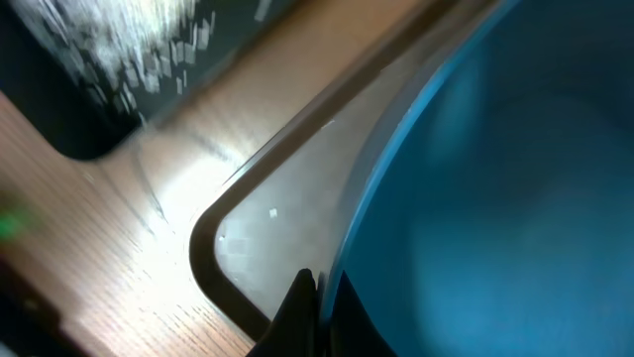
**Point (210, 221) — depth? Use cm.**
around 21.1 cm

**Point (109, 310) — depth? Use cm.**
around 23.1 cm

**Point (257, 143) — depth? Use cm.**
around 20.0 cm

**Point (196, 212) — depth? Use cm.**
around 21.1 cm

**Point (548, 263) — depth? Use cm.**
around 13.6 cm

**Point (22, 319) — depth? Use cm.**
around 23.3 cm

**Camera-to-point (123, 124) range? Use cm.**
around 20.0 cm

